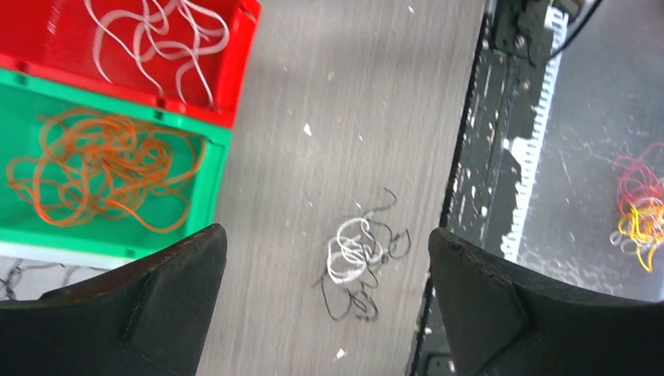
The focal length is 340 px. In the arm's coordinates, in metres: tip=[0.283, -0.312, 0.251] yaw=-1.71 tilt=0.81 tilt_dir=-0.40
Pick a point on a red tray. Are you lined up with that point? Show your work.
Red tray: pixel (47, 27)
Spot straight below the gripper: (274, 186)
Offset right in the image ~ -0.195 m
Offset up in the image ~ 0.144 m
Image right, in the arm's axes = (cos(yaw), sin(yaw)) = (cos(-1.71), sin(-1.71)) = (-0.139, -0.990)
Image up, in the arm's axes = (-sin(yaw), cos(yaw)) = (0.990, -0.139)
Move = offset right * image right + offset up * image up = -0.195 * (-0.139, -0.990) + 0.144 * (0.990, -0.139) = (0.170, 0.173) m
Target = tip + move = (0.283, -0.312) + (0.170, 0.173) = (0.453, -0.139) m
Distance to move = sqrt(0.170**2 + 0.173**2) = 0.243 m
Lined up (within 0.02 m)? 0.243 >= 0.02, so no
